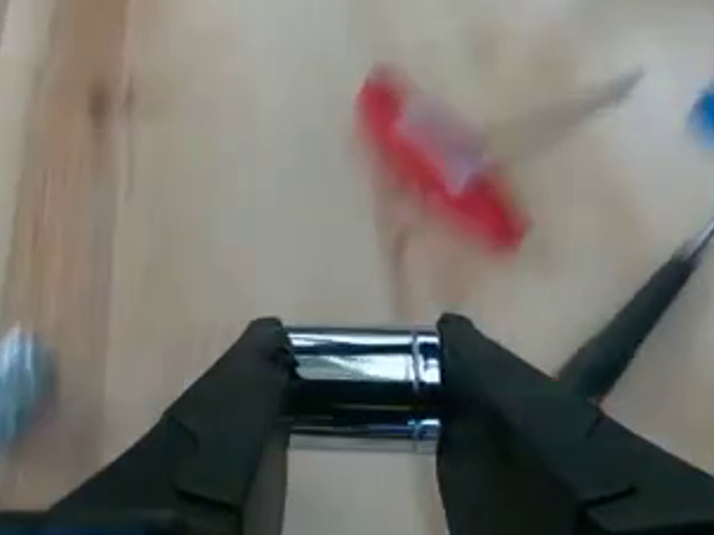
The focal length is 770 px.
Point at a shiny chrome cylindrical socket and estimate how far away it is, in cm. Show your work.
Location: (366, 394)
Edges: (365, 328), (365, 446)
Size in pixels = 446 - 328 = 118 px
Real size ≈ 1.5 cm
Distance from the camera = focal length · real size / size in pixels = 770 · 1.5 / 118 = 9.8 cm
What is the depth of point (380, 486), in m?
0.193
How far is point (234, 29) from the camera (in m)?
0.297
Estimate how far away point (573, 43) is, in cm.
32.7
